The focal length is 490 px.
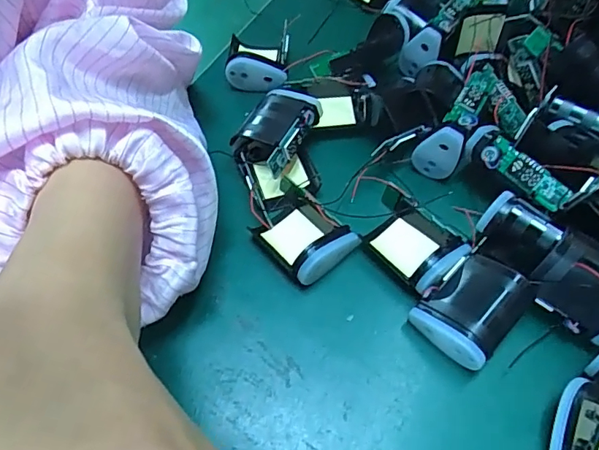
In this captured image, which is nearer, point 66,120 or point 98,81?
point 66,120

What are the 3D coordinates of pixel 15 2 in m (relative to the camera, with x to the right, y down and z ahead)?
(-0.107, -0.084, 0.186)

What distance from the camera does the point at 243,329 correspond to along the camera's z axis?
225mm

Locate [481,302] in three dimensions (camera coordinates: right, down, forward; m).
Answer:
(0.077, 0.033, 0.208)

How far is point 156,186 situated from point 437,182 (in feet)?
0.495

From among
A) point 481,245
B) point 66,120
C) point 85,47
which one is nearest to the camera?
point 66,120

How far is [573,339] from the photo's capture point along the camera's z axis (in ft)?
0.702

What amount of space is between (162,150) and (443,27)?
179 millimetres

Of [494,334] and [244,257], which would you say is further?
[244,257]

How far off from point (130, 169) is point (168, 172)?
1.4 cm

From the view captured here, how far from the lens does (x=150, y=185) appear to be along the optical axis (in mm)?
188

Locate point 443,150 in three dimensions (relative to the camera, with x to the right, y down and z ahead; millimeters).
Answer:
(72, -37, 246)

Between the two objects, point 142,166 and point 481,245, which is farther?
point 481,245

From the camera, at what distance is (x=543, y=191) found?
0.227 meters

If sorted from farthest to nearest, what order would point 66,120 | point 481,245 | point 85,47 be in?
point 481,245
point 85,47
point 66,120

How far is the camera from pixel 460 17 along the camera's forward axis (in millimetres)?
281

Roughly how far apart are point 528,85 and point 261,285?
0.181m

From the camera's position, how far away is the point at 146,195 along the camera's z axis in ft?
0.626

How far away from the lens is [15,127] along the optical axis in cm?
16.4

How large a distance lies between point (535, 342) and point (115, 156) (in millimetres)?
191

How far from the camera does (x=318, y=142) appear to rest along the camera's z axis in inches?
10.90

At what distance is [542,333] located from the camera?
8.54 inches

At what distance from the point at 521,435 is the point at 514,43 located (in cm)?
19.3
